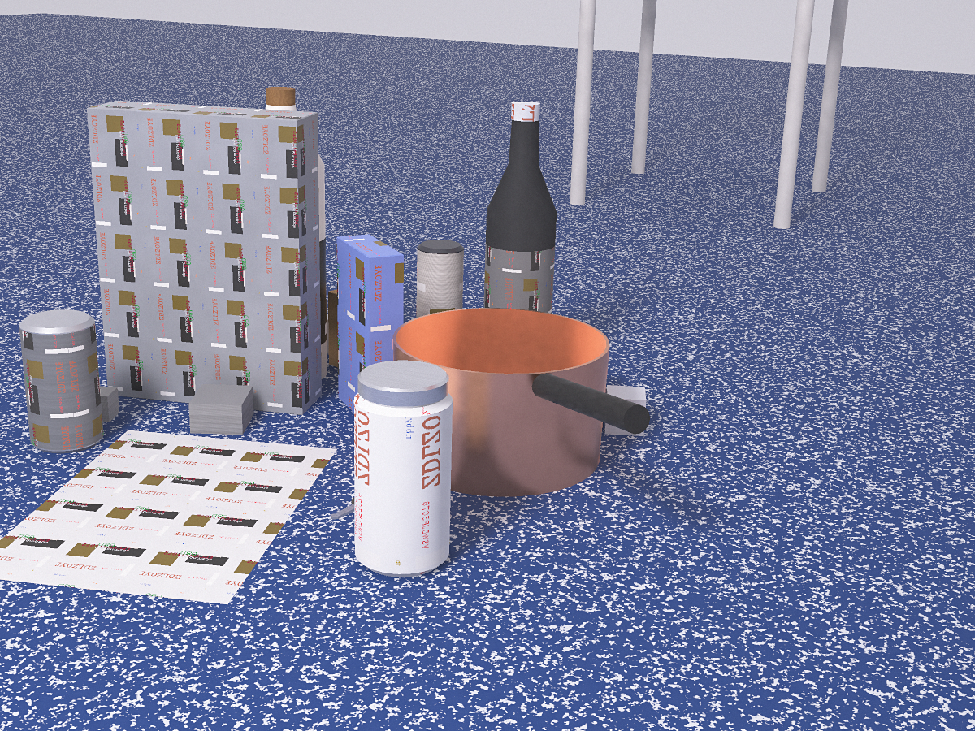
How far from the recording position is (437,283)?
139.7 cm

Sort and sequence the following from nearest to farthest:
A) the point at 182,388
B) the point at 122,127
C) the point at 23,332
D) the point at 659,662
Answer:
the point at 659,662 → the point at 23,332 → the point at 122,127 → the point at 182,388

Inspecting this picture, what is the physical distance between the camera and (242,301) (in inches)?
48.60

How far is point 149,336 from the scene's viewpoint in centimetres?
126.8

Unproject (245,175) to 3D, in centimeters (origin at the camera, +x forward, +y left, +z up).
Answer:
(119.2, 23.2, 18.3)

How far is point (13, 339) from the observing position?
1463mm

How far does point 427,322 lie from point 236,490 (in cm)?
25.4

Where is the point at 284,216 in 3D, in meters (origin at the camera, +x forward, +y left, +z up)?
(1.197, 0.195, 0.144)

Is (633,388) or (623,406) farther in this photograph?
(633,388)

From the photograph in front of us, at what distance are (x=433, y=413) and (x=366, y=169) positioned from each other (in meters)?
1.751

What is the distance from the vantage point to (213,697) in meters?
0.794

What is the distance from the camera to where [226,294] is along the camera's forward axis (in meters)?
1.235

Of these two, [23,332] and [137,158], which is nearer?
[23,332]

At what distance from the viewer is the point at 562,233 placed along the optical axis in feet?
6.819

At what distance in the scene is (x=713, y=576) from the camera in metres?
0.966

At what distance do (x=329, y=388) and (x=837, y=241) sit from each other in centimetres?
108.6

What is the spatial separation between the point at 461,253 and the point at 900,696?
0.742m
